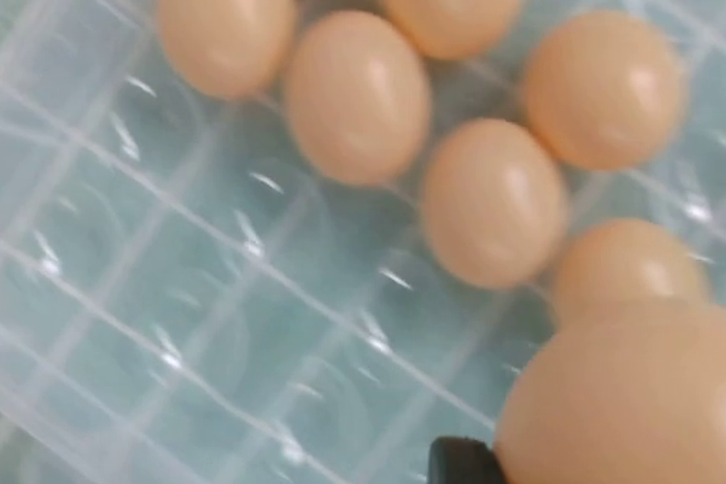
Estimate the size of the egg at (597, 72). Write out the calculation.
Real span ≈ 4.6 cm
Endpoints: (579, 16), (629, 166)
Span in the image = √((629 - 579)² + (166 - 16)²) = 158 px
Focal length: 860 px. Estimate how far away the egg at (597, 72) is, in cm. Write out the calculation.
Distance = focal length × real span / span in the image = 860 × 4.6 / 158 = 25.0 cm
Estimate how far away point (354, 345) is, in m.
0.287
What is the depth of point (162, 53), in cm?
29.0
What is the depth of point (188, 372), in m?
0.295
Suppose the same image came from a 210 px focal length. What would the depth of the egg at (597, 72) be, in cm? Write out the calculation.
Distance = focal length × real span / span in the image = 210 × 4.6 / 158 = 6.1 cm
